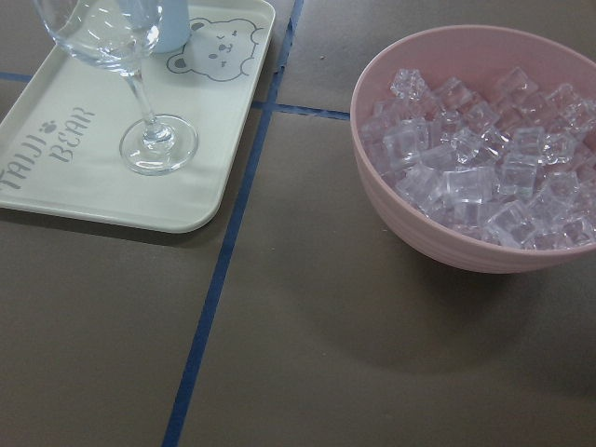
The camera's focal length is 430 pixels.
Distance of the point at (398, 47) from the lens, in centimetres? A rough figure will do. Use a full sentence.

The point at (398, 47) sits 33 cm from the camera.

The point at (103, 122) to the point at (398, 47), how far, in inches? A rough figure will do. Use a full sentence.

Measured point to point, the point at (103, 122) and the point at (398, 47) are 11 in apart.

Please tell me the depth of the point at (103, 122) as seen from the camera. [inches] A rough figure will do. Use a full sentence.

The point at (103, 122) is at a depth of 16 in.

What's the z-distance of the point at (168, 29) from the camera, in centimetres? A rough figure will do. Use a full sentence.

The distance from the camera to the point at (168, 29) is 44 cm.

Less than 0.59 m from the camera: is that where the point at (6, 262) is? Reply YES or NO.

YES

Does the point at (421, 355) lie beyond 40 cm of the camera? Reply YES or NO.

NO

